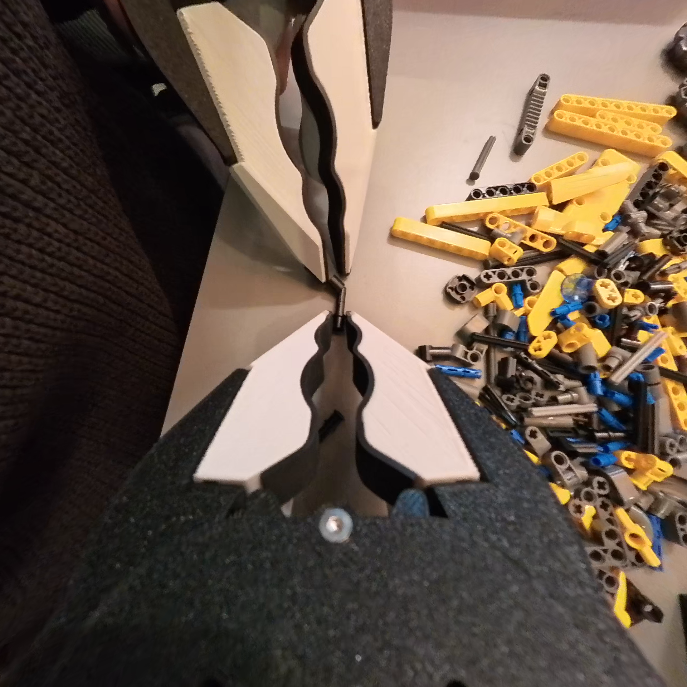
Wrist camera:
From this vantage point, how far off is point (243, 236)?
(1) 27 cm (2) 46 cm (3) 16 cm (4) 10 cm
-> 3
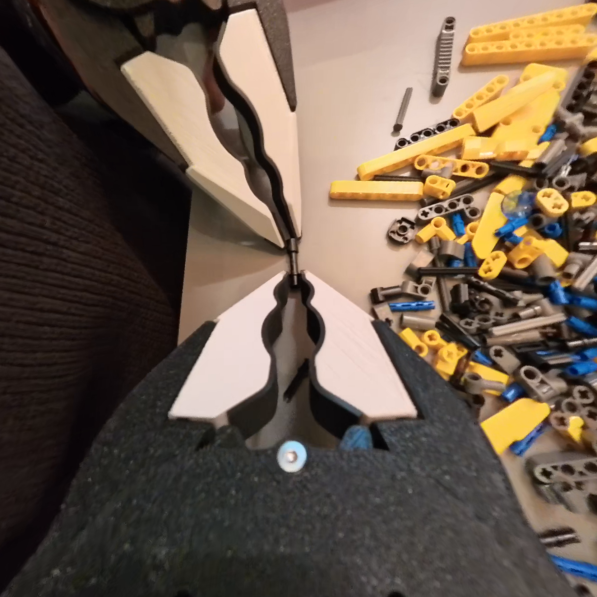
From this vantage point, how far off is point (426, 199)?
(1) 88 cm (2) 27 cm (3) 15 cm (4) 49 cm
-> 3
